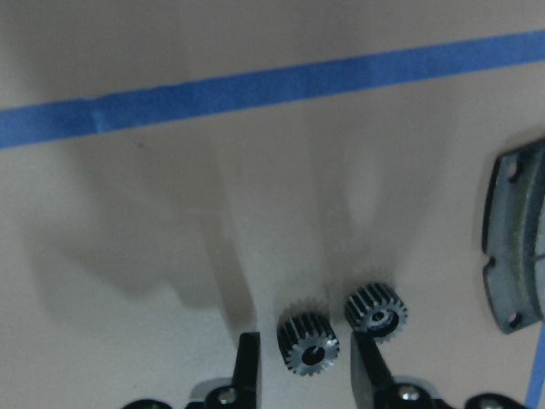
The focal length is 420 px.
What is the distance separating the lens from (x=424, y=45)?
0.128m

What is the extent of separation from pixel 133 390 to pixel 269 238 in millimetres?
77

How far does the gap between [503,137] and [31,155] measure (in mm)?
151

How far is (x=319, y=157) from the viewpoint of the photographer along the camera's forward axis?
135 mm

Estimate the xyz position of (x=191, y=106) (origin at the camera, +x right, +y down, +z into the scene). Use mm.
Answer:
(-23, -28, 119)

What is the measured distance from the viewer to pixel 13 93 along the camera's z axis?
0.350ft

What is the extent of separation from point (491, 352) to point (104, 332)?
6.75 inches

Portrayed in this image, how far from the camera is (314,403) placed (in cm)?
18.3

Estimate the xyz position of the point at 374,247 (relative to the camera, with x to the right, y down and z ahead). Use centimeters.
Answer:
(3.7, 1.6, 15.5)

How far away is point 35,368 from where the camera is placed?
0.141m

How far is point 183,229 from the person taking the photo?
0.134m

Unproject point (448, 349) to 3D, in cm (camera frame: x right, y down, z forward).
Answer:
(7.9, 6.5, 18.9)

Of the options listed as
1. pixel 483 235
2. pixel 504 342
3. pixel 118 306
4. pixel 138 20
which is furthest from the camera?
pixel 504 342

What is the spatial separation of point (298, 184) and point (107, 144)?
0.059 meters

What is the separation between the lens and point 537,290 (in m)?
0.172

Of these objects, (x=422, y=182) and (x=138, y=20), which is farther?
(x=422, y=182)

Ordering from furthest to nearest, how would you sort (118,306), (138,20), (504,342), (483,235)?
(504,342), (483,235), (118,306), (138,20)

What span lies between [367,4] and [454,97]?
0.043m

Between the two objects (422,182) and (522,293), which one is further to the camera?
(522,293)

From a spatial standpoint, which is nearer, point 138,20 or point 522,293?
point 138,20

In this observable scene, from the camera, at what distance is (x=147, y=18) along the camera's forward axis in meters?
0.107

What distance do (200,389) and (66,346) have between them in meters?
0.052

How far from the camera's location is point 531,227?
0.522ft
